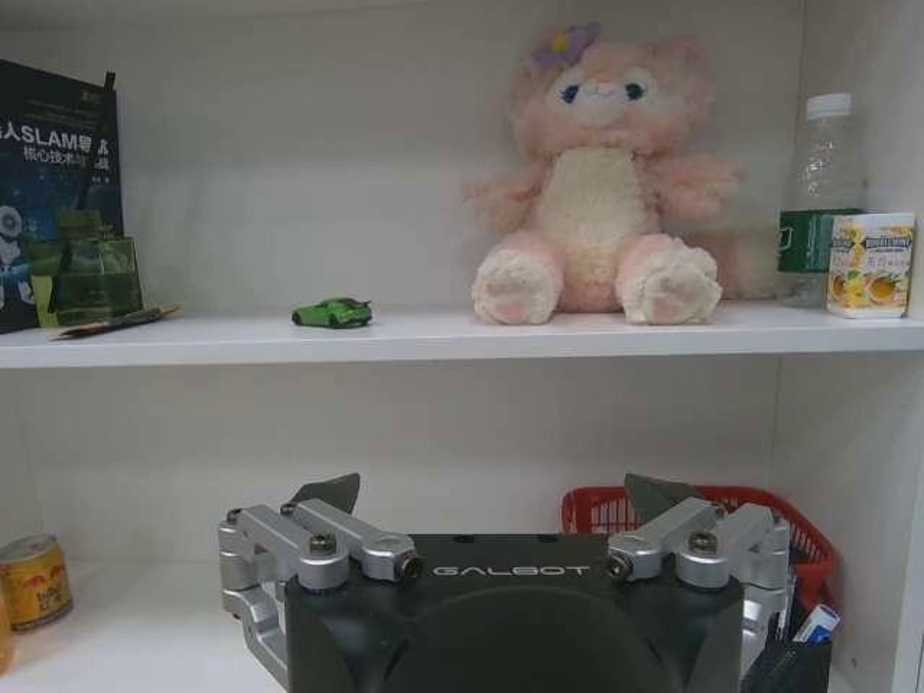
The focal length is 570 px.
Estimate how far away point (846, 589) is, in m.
0.522
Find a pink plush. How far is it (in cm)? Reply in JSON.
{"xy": [599, 179], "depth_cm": 50.8}
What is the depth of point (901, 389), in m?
0.442
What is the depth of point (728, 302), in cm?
55.7
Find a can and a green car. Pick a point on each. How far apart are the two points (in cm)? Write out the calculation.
Can: pixel (32, 582), depth ~ 63.0 cm
Green car: pixel (334, 312), depth ~ 48.7 cm
Difference across the image ~ 47.0 cm
Depth difference = 63.0 - 48.7 = 14.3 cm
Distance = sqrt(difference across the image**2 + depth difference**2) = sqrt(47.0**2 + 14.3**2) = 49.1 cm
